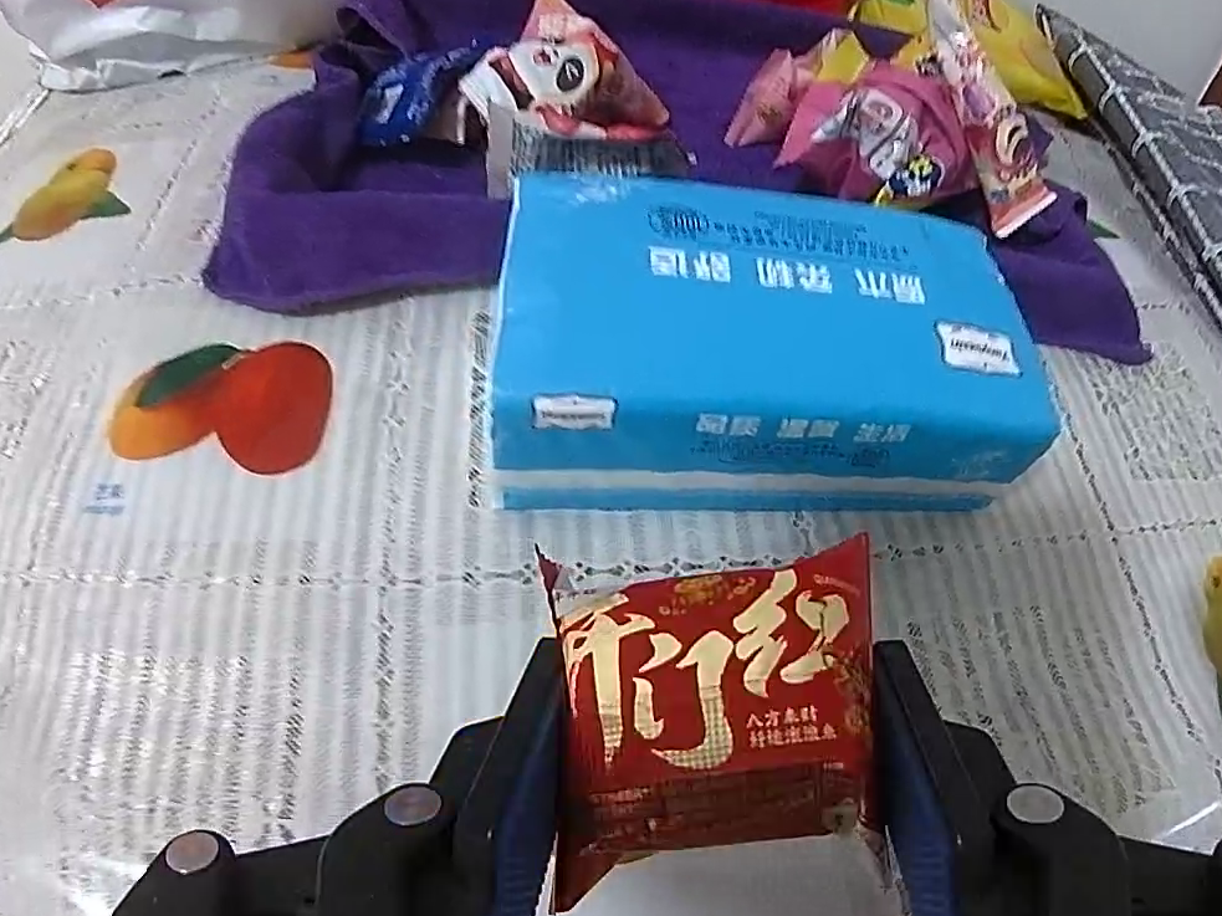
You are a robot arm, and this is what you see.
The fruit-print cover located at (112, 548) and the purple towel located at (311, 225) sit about 4.7 in from each other.
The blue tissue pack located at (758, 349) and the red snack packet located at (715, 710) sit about 4.2 in from each other.
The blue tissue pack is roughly 3.7 in across.
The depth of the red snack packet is 3.8 in.
